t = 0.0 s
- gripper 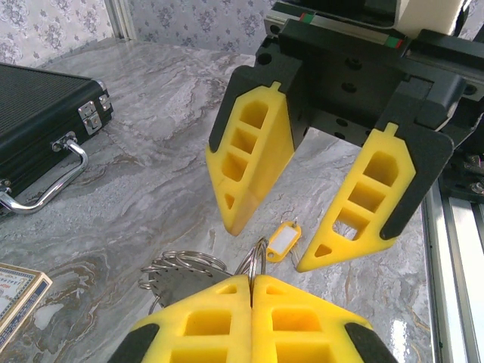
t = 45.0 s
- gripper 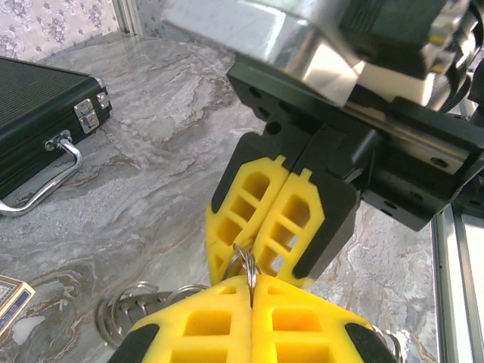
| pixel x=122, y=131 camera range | 16.2in |
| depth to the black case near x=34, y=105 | 13.2in |
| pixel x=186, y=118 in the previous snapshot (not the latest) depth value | 17.8in |
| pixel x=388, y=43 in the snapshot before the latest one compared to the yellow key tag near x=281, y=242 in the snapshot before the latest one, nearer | pixel x=388, y=43 in the snapshot before the latest one |
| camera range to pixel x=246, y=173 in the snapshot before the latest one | 4.8in |
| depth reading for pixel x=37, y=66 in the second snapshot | 16.3in |
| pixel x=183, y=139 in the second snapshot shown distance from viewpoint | 15.7in |
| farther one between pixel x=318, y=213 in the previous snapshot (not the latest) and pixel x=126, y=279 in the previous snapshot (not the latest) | pixel x=318, y=213 in the previous snapshot (not the latest) |
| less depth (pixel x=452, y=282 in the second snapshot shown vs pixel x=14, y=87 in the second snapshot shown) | pixel x=452, y=282 in the second snapshot shown |
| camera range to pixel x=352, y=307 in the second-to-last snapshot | 9.5in |
